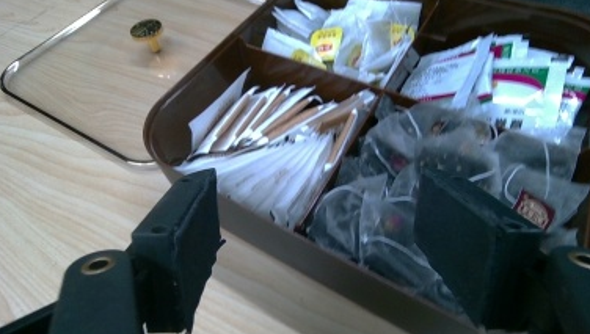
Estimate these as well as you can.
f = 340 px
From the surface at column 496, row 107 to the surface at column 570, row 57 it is 7.0cm.
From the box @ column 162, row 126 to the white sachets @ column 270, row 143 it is 7.4cm.
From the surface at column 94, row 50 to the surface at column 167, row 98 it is 21.3cm.
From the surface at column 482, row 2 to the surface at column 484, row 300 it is 28.7cm.
